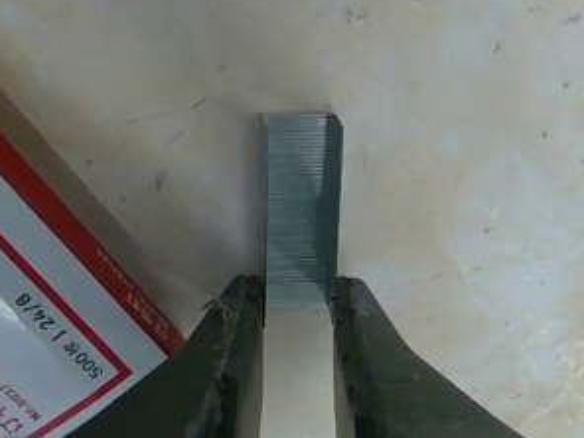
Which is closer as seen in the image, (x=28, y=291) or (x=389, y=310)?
(x=28, y=291)

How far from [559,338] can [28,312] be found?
100 millimetres

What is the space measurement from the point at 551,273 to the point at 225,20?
77 mm

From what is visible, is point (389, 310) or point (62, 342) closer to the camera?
point (62, 342)

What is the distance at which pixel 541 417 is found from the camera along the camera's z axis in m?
0.174

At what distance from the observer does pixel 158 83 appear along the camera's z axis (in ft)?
0.448

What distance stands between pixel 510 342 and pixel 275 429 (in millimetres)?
48

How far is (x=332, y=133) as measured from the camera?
14.1 centimetres

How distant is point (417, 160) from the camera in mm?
148

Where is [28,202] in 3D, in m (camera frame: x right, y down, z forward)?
(-0.040, -0.003, 0.130)

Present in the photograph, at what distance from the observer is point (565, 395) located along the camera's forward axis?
0.173m

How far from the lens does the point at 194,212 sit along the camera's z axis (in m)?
0.146

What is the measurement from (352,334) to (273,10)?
53 mm

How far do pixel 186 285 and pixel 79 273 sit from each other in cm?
2.2

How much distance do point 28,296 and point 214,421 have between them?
0.193 ft

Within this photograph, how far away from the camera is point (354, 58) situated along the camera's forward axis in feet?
0.457

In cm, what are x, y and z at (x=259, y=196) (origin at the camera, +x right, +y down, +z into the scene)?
(-0.6, -0.4, 14.6)

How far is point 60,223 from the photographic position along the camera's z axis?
0.135m

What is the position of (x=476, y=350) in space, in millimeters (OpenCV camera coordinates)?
(36, 25, 165)

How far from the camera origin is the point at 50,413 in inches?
5.66
